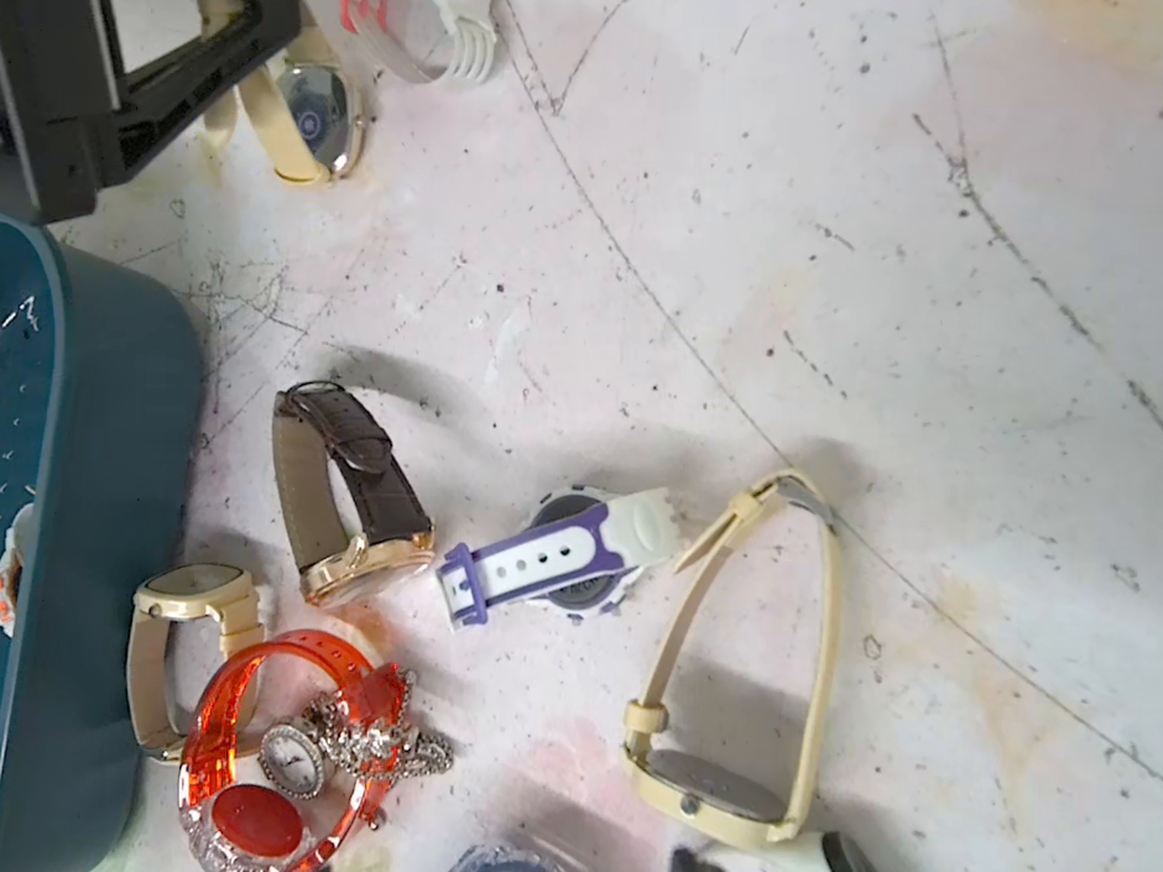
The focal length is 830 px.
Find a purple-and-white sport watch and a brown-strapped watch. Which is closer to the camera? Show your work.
Purple-and-white sport watch: pixel (596, 538), depth ~ 19.5 cm
Brown-strapped watch: pixel (324, 431), depth ~ 24.3 cm
Compare the depths: 19.5 < 24.3
Answer: purple-and-white sport watch
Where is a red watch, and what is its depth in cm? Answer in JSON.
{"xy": [243, 826], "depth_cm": 25.3}
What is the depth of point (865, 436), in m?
0.196
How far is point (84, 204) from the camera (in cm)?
17.6
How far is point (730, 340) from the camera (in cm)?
21.4
